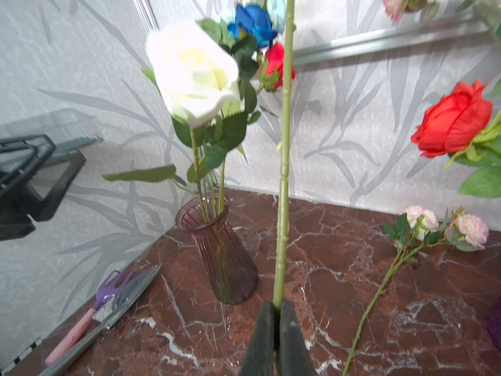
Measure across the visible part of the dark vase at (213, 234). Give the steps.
Physical size ≈ 22.4 cm
Opposite edges: (195, 198), (246, 299)
Size in pixels = √((246 − 195)² + (299 − 198)²) = 113 px
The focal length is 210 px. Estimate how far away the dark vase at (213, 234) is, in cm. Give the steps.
Depth = focal length × physical size ÷ size in pixels = 210 × 22.4 ÷ 113 = 41.6 cm
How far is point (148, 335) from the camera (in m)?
0.439
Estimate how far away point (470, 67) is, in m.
0.382
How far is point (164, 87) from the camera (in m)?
0.123
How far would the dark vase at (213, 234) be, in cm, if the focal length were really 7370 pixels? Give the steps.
Depth = focal length × physical size ÷ size in pixels = 7370 × 22.4 ÷ 113 = 1461.0 cm
